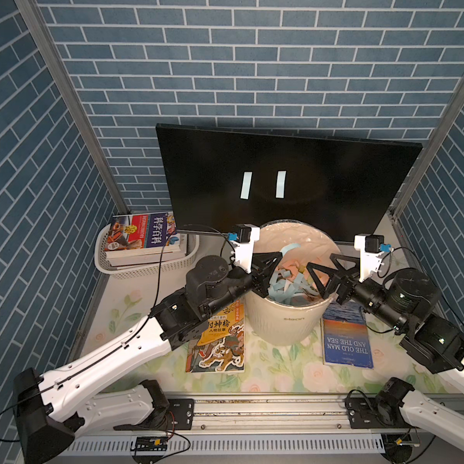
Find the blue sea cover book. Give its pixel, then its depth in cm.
(345, 341), 86.4 cm
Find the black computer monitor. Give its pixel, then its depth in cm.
(250, 178), 73.4 cm
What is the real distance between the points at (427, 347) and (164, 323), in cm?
43.8
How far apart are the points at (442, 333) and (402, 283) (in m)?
0.11
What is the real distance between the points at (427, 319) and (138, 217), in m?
0.93
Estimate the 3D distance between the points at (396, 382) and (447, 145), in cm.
78.4
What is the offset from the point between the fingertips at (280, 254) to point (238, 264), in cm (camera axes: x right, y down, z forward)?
-9.2, 1.7, -4.4
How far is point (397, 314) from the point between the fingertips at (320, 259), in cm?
18.8
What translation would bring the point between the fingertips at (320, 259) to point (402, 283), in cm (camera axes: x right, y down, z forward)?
9.4, 2.5, -16.8
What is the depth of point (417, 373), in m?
0.83
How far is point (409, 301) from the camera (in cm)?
46.1
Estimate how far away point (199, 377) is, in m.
0.81
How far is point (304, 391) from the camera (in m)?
0.79
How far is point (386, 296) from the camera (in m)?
0.52
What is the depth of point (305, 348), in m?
0.86
